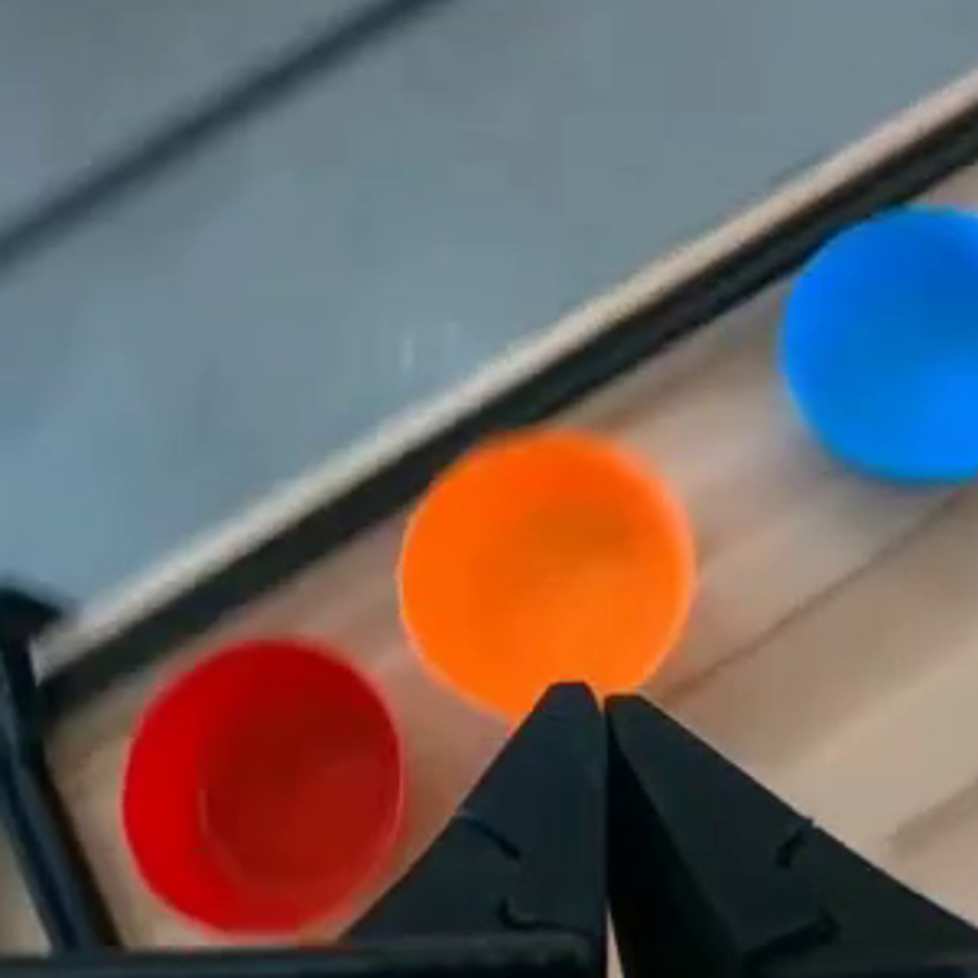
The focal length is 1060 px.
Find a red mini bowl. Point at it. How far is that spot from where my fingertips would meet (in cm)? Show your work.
Where the fingertips would meet: at (613, 737), depth ≈ 11.0 cm
Red mini bowl: at (264, 774), depth ≈ 46.7 cm
Ahead = object depth − fingertip depth = 46.7 − 11.0 = 35.7 cm
Right of the fingertips ≈ -12.1 cm
Down from the fingertips ≈ 8.0 cm
Total distance = √(ahead² + right² + down²) = √(35.7² + (-12.1)² + 8.0²) = 38.5 cm
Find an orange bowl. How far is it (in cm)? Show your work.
Location: (547, 557)
Edge pixels: (401, 602), (686, 535)
Apparent span = √((686 − 401)² + (602 − 535)²) = 293 px
Physical span ≈ 12.0 cm
Distance = focal length × physical span / apparent span = 1060 × 12.0 / 293 = 43.4 cm
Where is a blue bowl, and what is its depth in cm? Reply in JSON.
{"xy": [937, 329], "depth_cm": 46.6}
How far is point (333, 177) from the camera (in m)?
1.58
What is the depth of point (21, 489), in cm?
151.6
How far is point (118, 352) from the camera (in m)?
1.56
